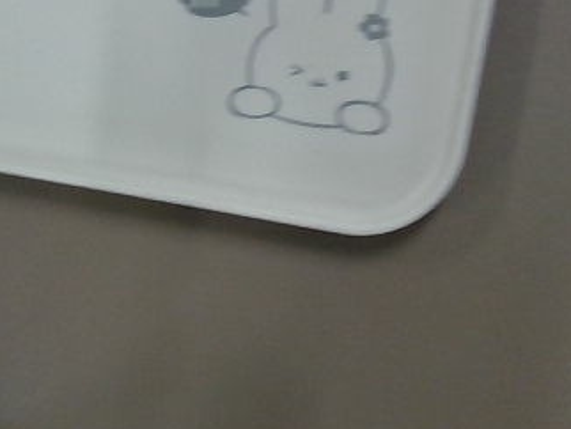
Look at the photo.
the surface at 57,417 to the surface at 11,261 straight line: 0.062 metres
distance the surface at 543,77 to the surface at 68,140: 0.179 metres
sensor-to-surface at 270,20 distance: 0.303 metres
